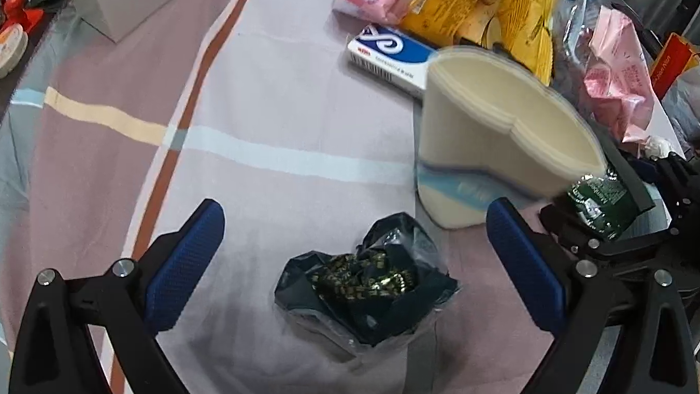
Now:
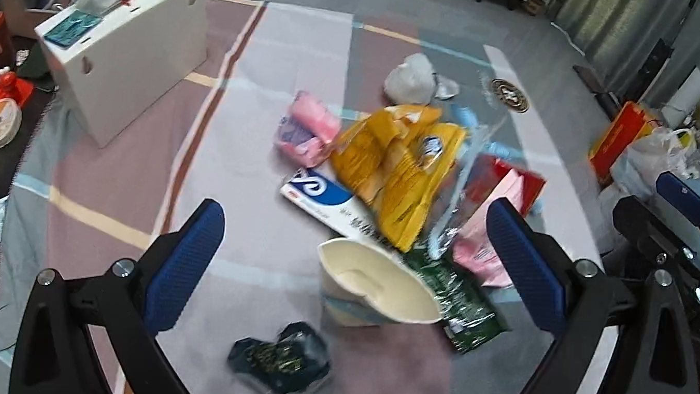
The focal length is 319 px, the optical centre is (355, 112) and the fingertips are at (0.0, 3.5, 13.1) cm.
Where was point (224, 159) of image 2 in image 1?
[269, 32]
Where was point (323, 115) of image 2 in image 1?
out of view
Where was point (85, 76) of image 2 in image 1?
out of view
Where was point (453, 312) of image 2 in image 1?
[585, 192]
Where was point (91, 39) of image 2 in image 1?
out of view
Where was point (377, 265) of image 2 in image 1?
[518, 93]
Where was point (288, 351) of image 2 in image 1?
[384, 261]
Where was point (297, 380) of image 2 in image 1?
[406, 309]
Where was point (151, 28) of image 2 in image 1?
out of view
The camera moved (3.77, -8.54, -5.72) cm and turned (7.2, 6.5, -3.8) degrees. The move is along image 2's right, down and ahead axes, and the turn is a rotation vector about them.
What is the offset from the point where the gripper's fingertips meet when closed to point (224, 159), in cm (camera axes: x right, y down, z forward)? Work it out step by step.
In image 1: (269, 32)
Lens distortion: too large to triangulate
Estimated depth ≈ 29.2 cm
Right of the camera ≈ -12.9 cm
Down from the camera ≈ 4.6 cm
From the fingertips = (right, down, depth) - fingertips = (-12.9, 4.6, 29.2) - (0.0, 3.5, 13.1) = (-12.9, 1.1, 16.1) cm
Between the fingers? no
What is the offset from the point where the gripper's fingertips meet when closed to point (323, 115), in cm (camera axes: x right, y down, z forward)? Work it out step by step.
In image 1: out of view, so can't triangulate
Estimated depth ≈ 29.2 cm
Right of the camera = (x - centre x) * depth / focal length = (323 - 355) * 29.2 / 319 = -2.9 cm
Down from the camera = (y - centre y) * depth / focal length = (115 - 112) * 29.2 / 319 = 0.3 cm
From the fingertips = (right, down, depth) - fingertips = (-2.9, 0.3, 29.2) - (0.0, 3.5, 13.1) = (-2.9, -3.2, 16.1) cm
Between the fingers? no
